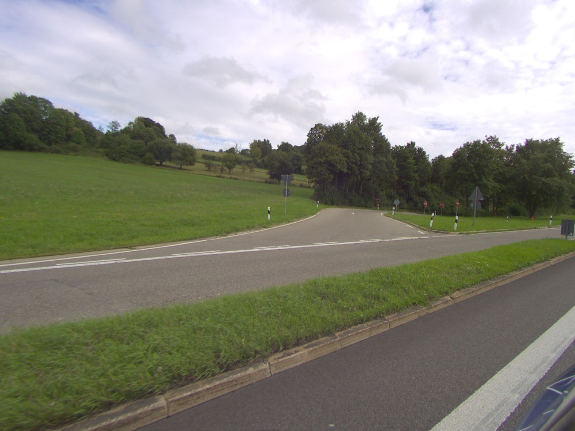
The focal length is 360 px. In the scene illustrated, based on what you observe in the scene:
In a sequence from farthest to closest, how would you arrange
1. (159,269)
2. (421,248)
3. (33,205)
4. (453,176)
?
(453,176), (33,205), (421,248), (159,269)

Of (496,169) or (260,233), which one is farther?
(496,169)

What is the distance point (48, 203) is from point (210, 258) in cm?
1656

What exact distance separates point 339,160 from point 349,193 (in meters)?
10.9

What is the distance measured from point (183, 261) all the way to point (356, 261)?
4.73m

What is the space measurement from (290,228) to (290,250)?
8466mm

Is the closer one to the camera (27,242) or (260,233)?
(27,242)

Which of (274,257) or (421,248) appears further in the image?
(421,248)

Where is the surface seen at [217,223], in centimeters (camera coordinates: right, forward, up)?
(-387, 1942, -40)

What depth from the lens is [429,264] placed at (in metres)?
8.22

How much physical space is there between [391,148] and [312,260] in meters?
67.3

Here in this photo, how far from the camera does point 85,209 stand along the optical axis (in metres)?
19.4

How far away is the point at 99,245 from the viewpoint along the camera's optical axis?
444 inches

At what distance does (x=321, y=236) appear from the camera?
1691 centimetres

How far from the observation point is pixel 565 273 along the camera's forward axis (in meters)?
9.24

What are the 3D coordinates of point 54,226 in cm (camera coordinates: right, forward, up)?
(-914, 1361, -40)

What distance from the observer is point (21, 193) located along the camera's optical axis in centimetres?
2436

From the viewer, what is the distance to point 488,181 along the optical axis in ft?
218

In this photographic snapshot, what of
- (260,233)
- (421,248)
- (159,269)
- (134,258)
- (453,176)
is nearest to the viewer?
(159,269)

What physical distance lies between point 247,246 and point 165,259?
3495 mm

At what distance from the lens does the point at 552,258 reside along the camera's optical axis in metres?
11.1

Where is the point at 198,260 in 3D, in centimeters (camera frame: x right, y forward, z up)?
(-237, 947, -115)

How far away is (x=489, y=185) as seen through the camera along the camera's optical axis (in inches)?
2623
